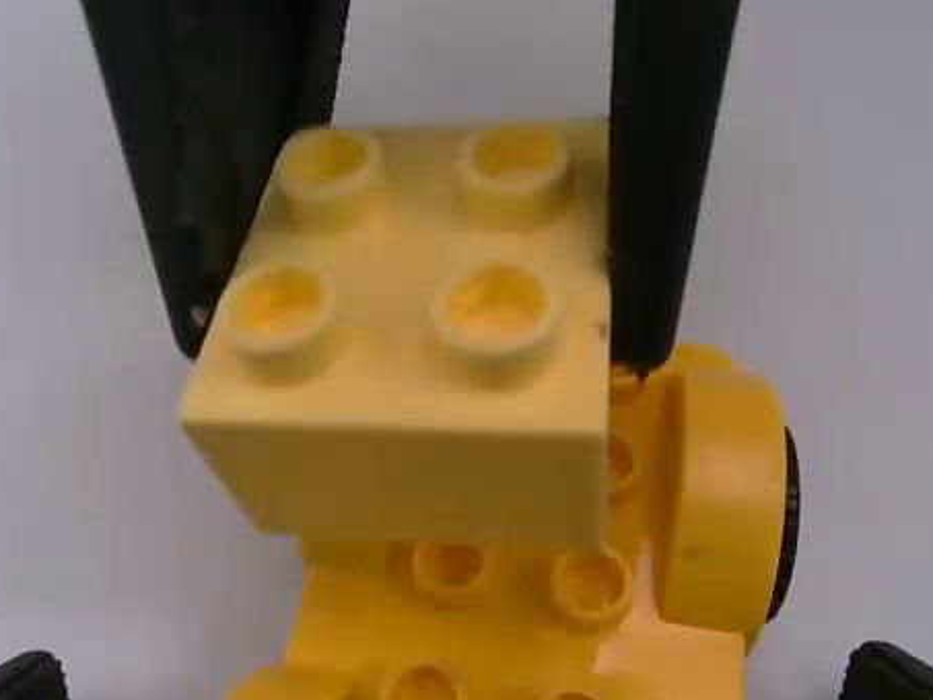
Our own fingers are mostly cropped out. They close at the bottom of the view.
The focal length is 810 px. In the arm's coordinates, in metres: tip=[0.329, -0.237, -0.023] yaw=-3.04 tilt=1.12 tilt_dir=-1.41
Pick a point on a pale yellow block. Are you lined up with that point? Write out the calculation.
Pale yellow block: pixel (394, 484)
Where the gripper would land if lowered straight down: (456, 692)
Offset right in the image ≈ -0.001 m
Offset up in the image ≈ 0.003 m
Image right, in the arm's axes = (cos(yaw), sin(yaw)) = (cos(-3.04), sin(-3.04)) = (-0.995, -0.101)
Image up, in the arm's axes = (-sin(yaw), cos(yaw)) = (0.101, -0.995)
Move = offset right × image right + offset up × image up = -0.001 × (-0.995, -0.101) + 0.003 × (0.101, -0.995) = (0.001, -0.003) m
Goal = tip + move = (0.329, -0.237) + (0.001, -0.003) = (0.330, -0.240) m
Length of the move = √(0.001² + (-0.003)²) = 0.003 m
Lined up (within 0.02 m)? 0.003 < 0.02, so yes
